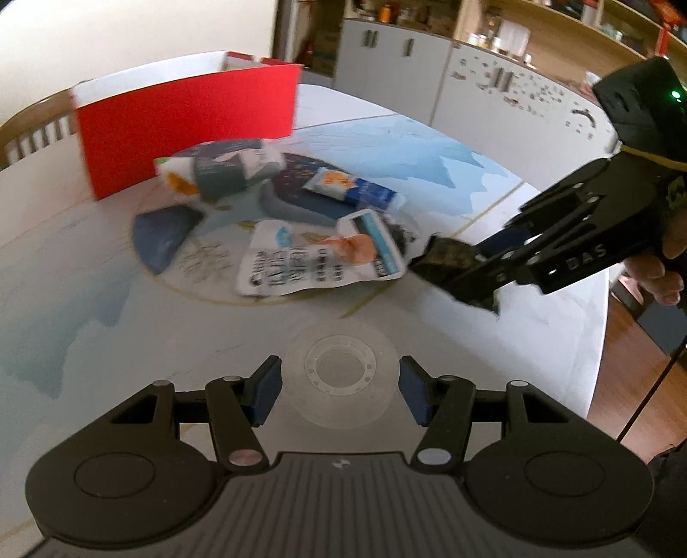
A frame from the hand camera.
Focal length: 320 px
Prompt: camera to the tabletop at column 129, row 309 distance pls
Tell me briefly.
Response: The depth of the tabletop at column 129, row 309 is 7.6 inches.

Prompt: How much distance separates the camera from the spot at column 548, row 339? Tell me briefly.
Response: The spot at column 548, row 339 lies at roughly 9.3 inches from the camera.

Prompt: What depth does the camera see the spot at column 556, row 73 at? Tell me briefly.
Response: The spot at column 556, row 73 is at a depth of 57.0 inches.

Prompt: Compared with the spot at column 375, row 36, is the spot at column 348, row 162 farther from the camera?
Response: no

